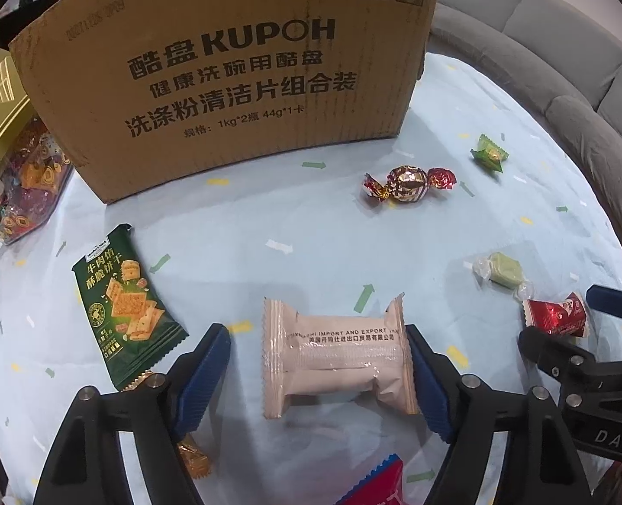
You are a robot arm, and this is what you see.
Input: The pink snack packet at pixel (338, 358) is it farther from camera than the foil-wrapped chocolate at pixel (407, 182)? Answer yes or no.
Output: No
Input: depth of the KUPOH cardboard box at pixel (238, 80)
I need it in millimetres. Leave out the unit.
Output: 114
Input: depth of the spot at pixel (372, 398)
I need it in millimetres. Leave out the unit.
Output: 104
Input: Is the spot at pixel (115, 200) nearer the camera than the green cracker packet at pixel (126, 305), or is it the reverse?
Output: green cracker packet at pixel (126, 305)
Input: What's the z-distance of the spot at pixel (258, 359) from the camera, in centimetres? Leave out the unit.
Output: 11.2
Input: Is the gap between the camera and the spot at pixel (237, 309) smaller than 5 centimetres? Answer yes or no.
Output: No
